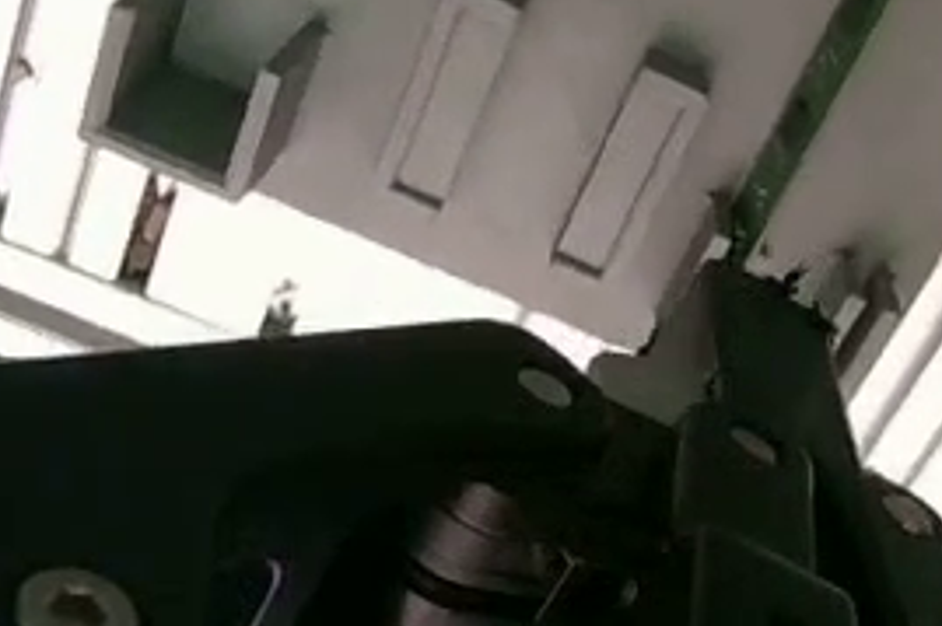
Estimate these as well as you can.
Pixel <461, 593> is 9.4 inches above the table.
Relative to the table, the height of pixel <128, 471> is 10.1 inches.
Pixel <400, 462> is 9.6 inches above the table.
